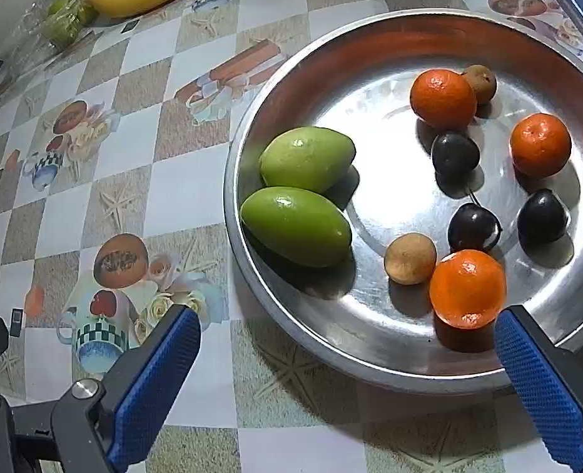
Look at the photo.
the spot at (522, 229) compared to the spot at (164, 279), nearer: The spot at (522, 229).
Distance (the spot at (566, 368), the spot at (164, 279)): 8.7 inches.
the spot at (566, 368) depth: 2.7 inches.
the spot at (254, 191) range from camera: 8.3 inches.
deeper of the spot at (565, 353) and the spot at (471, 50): The spot at (471, 50).
